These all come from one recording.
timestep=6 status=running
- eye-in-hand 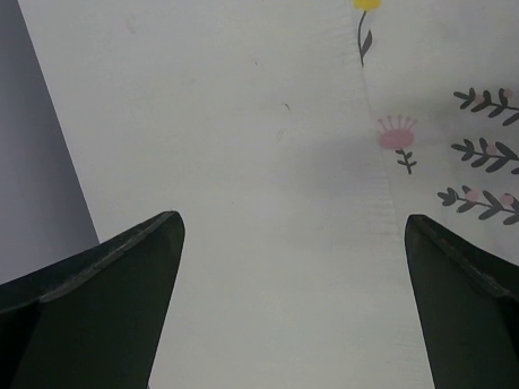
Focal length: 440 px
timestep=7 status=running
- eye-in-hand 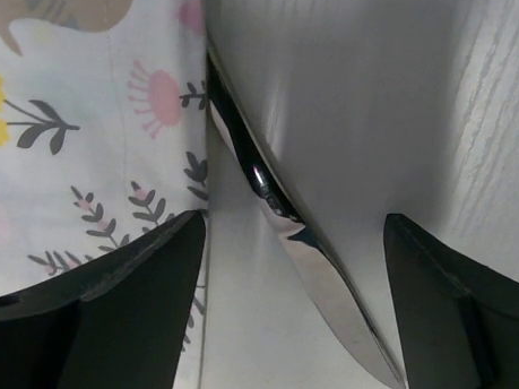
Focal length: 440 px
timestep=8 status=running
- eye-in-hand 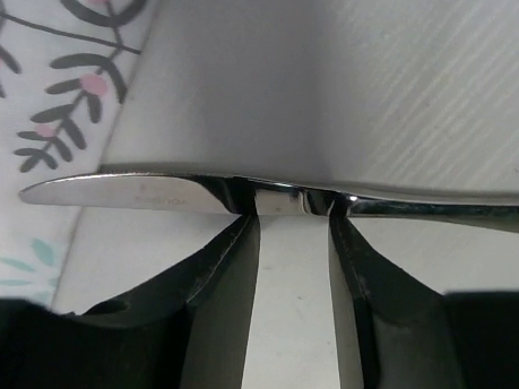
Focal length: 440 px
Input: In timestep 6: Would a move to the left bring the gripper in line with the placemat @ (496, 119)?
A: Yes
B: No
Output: B
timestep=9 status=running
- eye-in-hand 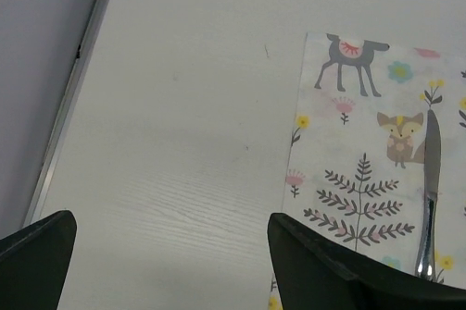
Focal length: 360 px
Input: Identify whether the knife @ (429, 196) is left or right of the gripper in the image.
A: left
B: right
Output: B
